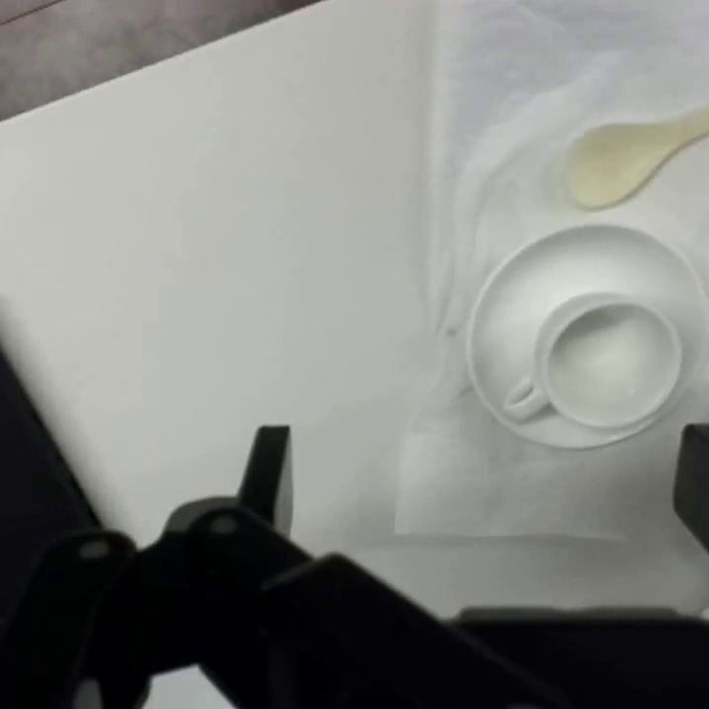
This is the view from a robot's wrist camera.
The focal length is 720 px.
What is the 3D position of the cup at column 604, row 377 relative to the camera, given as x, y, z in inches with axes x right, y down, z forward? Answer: [5.1, 0.4, 14.5]
